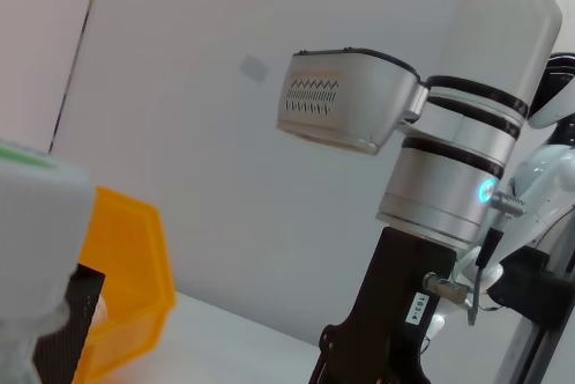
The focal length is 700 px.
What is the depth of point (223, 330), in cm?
70.4
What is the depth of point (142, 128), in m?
0.799
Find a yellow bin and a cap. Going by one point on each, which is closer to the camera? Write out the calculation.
Yellow bin: pixel (124, 245), depth ≈ 50.0 cm
Cap: pixel (15, 201), depth ≈ 7.6 cm
Compare the depths: 7.6 < 50.0
Closer to the camera: cap
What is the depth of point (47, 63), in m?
0.746
